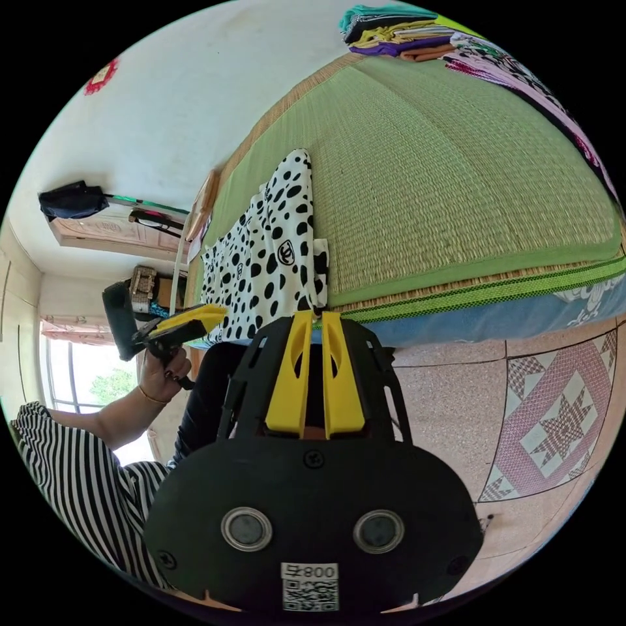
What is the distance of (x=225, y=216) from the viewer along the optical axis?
609 millimetres

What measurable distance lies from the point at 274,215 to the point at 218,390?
435 millimetres

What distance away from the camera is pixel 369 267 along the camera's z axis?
0.592ft

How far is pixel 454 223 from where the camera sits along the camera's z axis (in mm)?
121

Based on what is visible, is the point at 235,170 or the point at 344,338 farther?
the point at 235,170

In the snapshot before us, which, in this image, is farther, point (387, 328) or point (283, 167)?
point (283, 167)

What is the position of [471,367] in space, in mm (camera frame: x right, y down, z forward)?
(551, 180, 494)

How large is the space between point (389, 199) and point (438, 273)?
0.10 m

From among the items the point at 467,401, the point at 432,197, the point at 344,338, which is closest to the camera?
the point at 344,338

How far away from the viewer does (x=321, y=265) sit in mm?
218

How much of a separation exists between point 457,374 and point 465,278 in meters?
0.62

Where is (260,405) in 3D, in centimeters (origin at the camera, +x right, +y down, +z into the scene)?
(-2.1, 3.4, 6.4)

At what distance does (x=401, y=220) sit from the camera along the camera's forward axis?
159 millimetres

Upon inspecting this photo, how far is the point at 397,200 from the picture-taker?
0.16m

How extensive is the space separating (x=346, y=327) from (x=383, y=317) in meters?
0.08

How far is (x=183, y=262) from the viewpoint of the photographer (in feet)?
6.34

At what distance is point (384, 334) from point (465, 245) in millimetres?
117

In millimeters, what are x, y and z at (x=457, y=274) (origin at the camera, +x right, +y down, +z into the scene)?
(114, -34, 119)

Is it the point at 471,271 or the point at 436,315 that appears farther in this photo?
the point at 436,315

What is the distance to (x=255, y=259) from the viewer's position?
0.33 metres

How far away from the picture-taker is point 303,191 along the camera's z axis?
254 millimetres

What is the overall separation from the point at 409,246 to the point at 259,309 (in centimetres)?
24.2

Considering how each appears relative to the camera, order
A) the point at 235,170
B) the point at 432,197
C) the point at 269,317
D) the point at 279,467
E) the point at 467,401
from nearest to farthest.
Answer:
the point at 279,467 → the point at 432,197 → the point at 269,317 → the point at 467,401 → the point at 235,170
